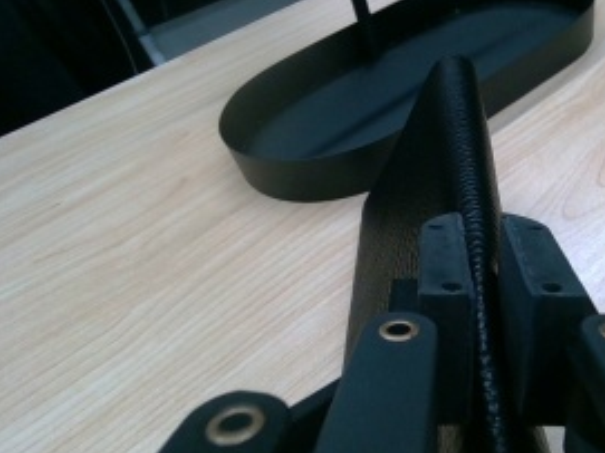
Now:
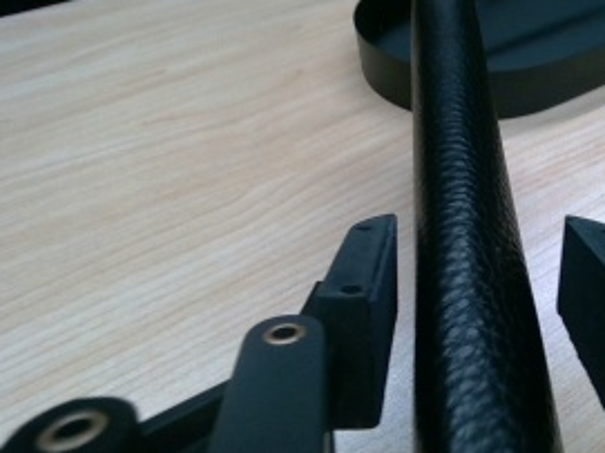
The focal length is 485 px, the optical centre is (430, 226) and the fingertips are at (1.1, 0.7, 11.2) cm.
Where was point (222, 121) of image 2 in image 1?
[108, 245]
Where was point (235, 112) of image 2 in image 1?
[121, 233]
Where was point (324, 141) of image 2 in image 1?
[203, 247]
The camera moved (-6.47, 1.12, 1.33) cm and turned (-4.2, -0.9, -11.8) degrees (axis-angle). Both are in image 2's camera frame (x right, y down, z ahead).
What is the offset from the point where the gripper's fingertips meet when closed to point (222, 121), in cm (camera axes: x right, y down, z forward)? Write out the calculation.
In image 1: (108, 245)
Lens distortion: small
With the camera's turn undone = (108, 245) rotated by (4.2, 0.9, 11.8) degrees = (124, 145)
Parallax in x = 124 − 222 = -98 px
Pixels from centre = 124 − 430 = -306 px
Depth = (focal length × move right − pixels from centre × move ahead) ÷ parallax = (485 × (-6.47) − (-306) × 1.33) ÷ (-98) = (-3137.95 − (-406.98)) ÷ (-98) = -2730.97 ÷ (-98) = 27.9 cm
Right of the camera = (x − centre x) × depth ÷ focal length = (222 − 430) × 27.9 ÷ 485 = -12.0 cm
Down from the camera = (y − centre y) × depth ÷ focal length = (121 − 226) × 27.9 ÷ 485 = -6.0 cm
From the fingertips = (right, down, depth) − fingertips = (-12.0, -6.0, 27.9) − (1.1, 0.7, 11.2) = (-13.1, -6.7, 16.7) cm
Would the fingertips close on that exact spot? no
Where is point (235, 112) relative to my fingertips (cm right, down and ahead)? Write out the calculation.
In image 1: (121, 233)
Lens distortion: small
With the camera's turn undone = (121, 233) rotated by (4.2, 0.9, 11.8) degrees = (138, 135)
Parallax in x = 138 − 235 = -97 px
Pixels from centre = 138 − 430 = -292 px
Depth = (focal length × move right − pixels from centre × move ahead) ÷ parallax = (485 × (-6.47) − (-292) × 1.33) ÷ (-97) = (-3137.95 − (-388.36)) ÷ (-97) = -2749.59 ÷ (-97) = 28.3 cm
Right of the camera = (x − centre x) × depth ÷ focal length = (235 − 430) × 28.3 ÷ 485 = -11.4 cm
Down from the camera = (y − centre y) × depth ÷ focal length = (112 − 226) × 28.3 ÷ 485 = -6.7 cm
From the fingertips = (right, down, depth) − fingertips = (-11.4, -6.7, 28.3) − (1.1, 0.7, 11.2) = (-12.5, -7.4, 17.1) cm
Would the fingertips close on that exact spot? no
